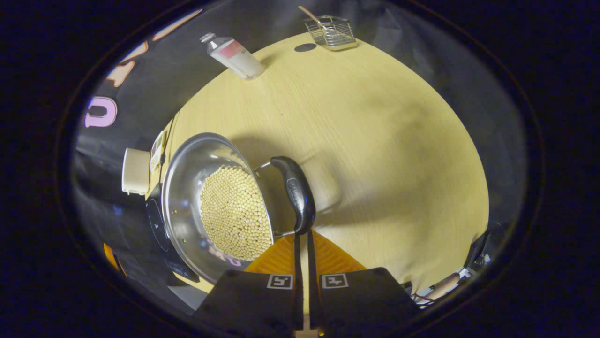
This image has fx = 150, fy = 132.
How much farther away does point <187, 203> sit than point <379, 145>?
(1) 0.018 meters
(2) 0.038 meters
(3) 0.171 meters
(4) 0.081 meters
Answer: 4
For this image, determine the depth of point <242, 247>.
(1) 0.131 meters
(2) 0.223 meters
Answer: 2
i need the depth for point <245, 254>
(1) 0.354 meters
(2) 0.083 meters
(3) 0.219 meters
(4) 0.135 meters
Answer: 3
